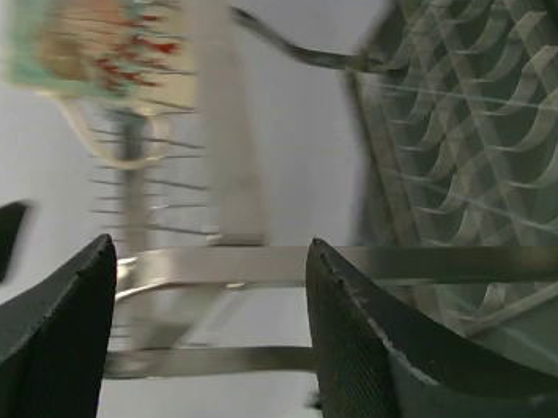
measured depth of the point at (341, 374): 11 cm
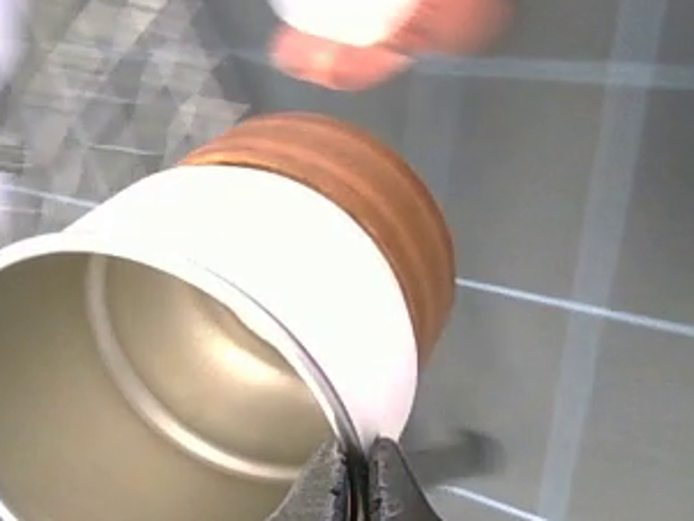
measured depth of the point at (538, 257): 45 cm
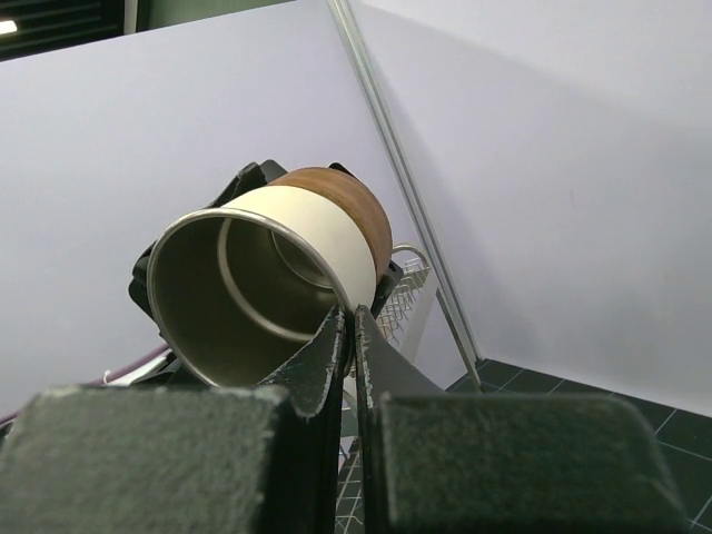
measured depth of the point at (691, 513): 55 cm
